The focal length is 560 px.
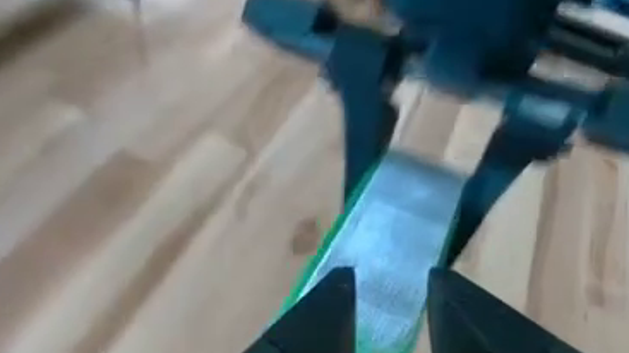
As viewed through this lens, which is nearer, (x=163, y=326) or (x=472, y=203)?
(x=472, y=203)

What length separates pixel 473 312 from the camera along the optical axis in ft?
0.267

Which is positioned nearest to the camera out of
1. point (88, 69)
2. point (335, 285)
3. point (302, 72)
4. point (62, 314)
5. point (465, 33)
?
point (335, 285)

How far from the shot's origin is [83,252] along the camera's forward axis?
345mm

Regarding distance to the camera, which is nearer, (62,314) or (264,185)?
(62,314)

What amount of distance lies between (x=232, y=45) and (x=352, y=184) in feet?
1.070

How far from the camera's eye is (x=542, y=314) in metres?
0.377

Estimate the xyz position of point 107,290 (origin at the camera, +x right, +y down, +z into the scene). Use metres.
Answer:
(-0.121, 0.067, 0.330)

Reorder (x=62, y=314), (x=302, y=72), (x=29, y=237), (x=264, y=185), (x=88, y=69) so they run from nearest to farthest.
1. (x=62, y=314)
2. (x=29, y=237)
3. (x=264, y=185)
4. (x=88, y=69)
5. (x=302, y=72)

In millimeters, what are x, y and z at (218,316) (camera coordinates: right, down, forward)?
(-57, 83, 332)

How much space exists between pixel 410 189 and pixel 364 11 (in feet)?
1.455

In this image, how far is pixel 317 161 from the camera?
1.452ft

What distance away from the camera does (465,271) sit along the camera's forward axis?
1.286ft

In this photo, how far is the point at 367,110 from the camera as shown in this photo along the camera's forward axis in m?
0.235

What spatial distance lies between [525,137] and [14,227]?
0.992 ft

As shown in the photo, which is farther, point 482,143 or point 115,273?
point 482,143

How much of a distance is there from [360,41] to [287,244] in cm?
18.3

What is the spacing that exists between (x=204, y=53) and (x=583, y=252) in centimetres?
36.7

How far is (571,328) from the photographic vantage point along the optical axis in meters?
0.374

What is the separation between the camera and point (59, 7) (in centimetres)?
51.9

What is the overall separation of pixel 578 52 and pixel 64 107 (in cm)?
55.3

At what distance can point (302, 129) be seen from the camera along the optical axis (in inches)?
18.34

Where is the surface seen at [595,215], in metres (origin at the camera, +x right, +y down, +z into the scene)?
(0.242, 0.033, 0.462)
